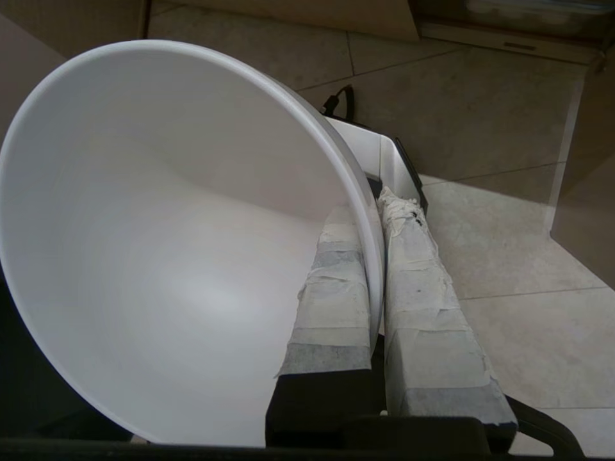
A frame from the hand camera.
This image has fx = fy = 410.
* **the surface at x=536, y=111 depth from viewpoint:** 1015mm.
* **the floor at x=503, y=255 camera range:** 1101mm.
* **depth of the surface at x=516, y=384:** 1140mm.
* **the surface at x=576, y=422 z-depth:** 1091mm.
* **the surface at x=444, y=95 z-depth:** 1090mm.
* **the surface at x=486, y=300–the floor at x=503, y=255 distance:** 138mm.
* **camera range to the surface at x=486, y=300:** 1137mm.
